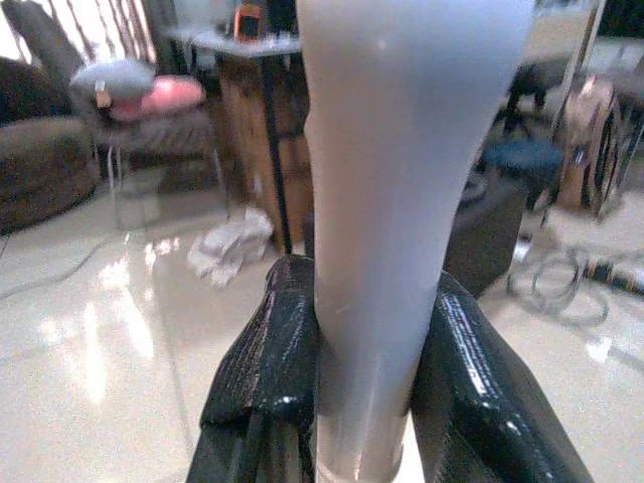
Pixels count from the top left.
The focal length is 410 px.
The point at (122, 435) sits 85 cm from the camera.
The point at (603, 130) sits 131 cm from the camera.
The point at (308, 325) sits 7 cm from the camera.
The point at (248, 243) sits 130 cm from the camera.
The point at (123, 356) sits 102 cm from the camera.
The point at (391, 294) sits 6 cm from the camera.
